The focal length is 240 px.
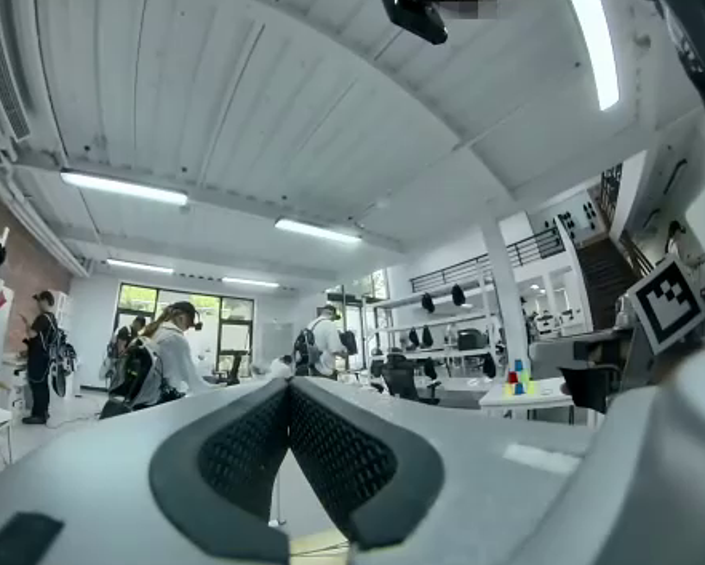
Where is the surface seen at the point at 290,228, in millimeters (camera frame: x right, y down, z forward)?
(-688, -613, 2594)

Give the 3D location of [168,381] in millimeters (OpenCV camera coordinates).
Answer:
(-1069, 648, 1144)

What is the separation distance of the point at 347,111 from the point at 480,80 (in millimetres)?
1091

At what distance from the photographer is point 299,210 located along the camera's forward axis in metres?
2.941

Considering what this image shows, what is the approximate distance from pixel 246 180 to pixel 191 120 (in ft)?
2.918

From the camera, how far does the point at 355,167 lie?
2.331 metres

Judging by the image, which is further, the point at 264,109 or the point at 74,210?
the point at 74,210

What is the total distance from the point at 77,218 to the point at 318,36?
3992 millimetres

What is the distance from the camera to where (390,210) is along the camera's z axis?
3250 mm

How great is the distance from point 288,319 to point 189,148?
4279 millimetres

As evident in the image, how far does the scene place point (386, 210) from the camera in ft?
10.595

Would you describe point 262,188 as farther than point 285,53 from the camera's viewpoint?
Yes

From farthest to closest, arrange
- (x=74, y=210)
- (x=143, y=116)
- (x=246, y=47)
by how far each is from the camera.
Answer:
(x=74, y=210)
(x=143, y=116)
(x=246, y=47)

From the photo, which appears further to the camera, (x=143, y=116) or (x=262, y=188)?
(x=262, y=188)

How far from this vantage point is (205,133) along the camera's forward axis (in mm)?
1524

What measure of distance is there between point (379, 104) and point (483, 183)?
1.600 meters

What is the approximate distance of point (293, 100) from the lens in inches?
57.48

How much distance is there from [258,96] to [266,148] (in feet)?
1.742

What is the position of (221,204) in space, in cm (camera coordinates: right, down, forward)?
(-140.1, -85.4, 225.5)

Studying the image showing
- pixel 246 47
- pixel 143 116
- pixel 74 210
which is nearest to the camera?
pixel 246 47

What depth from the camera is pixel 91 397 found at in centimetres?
255.6

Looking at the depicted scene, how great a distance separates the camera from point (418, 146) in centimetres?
215.0

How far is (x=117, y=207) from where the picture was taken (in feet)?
6.704
